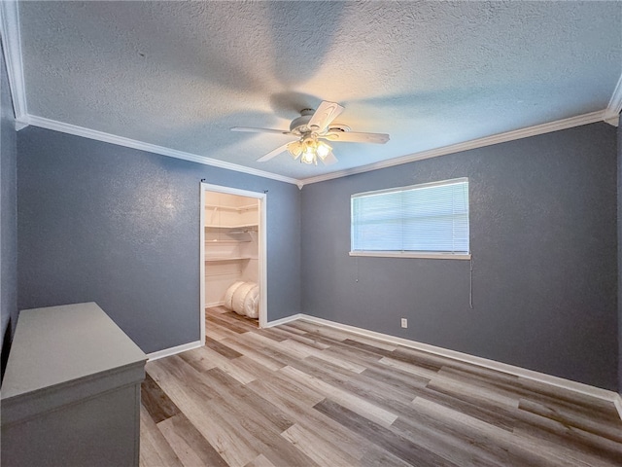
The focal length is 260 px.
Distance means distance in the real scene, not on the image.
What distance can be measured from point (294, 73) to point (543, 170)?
101 inches

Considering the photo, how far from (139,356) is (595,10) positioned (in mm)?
2741

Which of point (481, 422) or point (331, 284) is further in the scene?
point (331, 284)

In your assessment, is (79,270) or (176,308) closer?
(79,270)

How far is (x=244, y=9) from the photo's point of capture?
49.3 inches

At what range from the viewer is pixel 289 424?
1.95 metres

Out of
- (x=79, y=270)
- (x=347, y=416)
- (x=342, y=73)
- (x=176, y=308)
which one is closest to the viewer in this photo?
(x=342, y=73)

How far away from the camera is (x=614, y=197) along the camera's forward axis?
225cm

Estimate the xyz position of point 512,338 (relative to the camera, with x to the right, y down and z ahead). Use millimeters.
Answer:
(2070, 1073, 2691)

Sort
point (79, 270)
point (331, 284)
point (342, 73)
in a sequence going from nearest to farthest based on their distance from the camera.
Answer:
point (342, 73)
point (79, 270)
point (331, 284)

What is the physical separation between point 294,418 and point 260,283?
2426 mm

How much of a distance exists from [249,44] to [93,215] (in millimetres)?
2387

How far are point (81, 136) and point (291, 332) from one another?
346 centimetres

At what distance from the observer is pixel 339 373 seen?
2.73 metres

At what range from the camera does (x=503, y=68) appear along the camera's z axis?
1.69 meters

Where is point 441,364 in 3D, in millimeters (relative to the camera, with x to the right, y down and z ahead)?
(1450, 1450, 2908)

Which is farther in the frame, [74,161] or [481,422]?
[74,161]

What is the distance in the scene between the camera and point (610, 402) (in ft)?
7.18

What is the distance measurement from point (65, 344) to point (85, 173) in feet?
6.38

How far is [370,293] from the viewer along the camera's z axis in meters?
3.81

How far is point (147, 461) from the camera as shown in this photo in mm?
1604

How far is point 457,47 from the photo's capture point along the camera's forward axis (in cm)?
150

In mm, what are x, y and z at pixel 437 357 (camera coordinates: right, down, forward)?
(1494, 1460, 3088)
